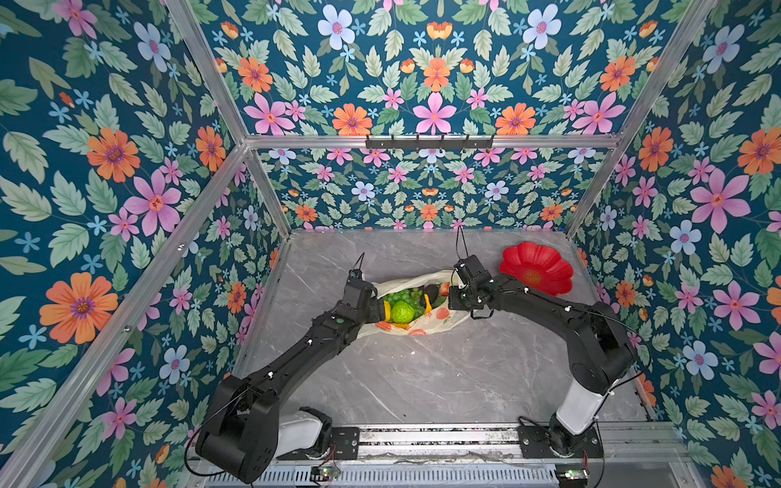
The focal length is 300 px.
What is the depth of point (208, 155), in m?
0.819
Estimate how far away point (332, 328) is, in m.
0.602
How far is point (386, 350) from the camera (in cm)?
91.4
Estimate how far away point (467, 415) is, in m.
0.800
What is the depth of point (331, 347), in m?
0.580
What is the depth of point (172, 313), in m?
0.709
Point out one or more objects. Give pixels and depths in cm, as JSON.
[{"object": "black hook rail", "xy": [417, 144], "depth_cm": 94.4}]
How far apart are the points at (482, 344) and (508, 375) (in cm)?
11.4
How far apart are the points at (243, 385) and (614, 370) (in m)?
0.585
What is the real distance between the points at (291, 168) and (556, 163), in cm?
92.5
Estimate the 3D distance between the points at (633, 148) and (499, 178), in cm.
40.8
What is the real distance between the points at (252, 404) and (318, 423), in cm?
26.7
